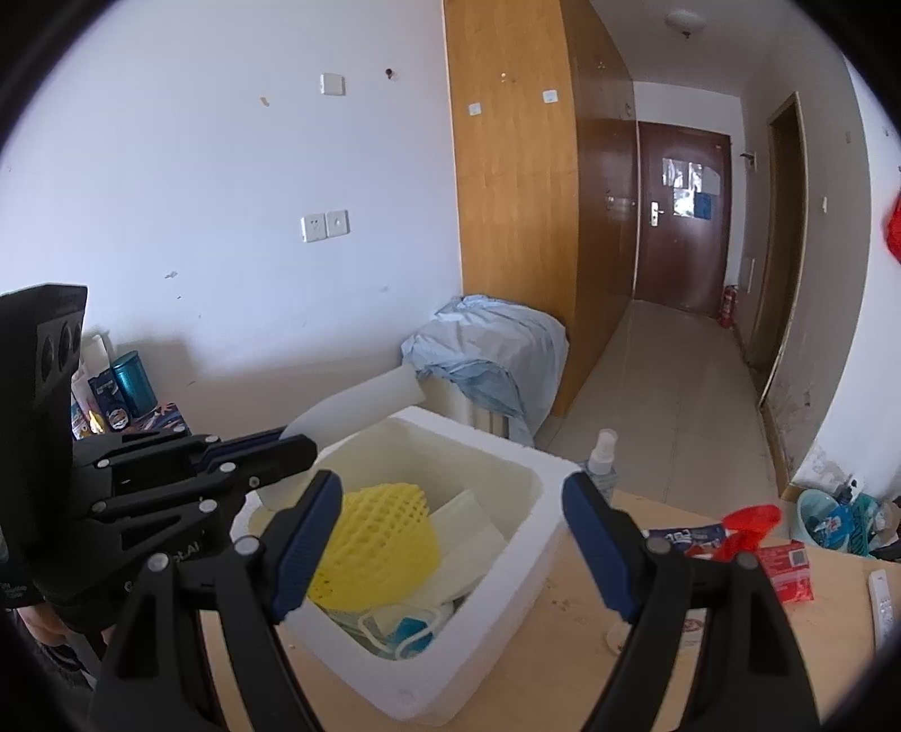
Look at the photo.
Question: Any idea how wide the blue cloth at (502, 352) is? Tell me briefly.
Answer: Approximately 64.8 cm.

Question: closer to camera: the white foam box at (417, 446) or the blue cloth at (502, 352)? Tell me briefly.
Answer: The white foam box is the nearer one.

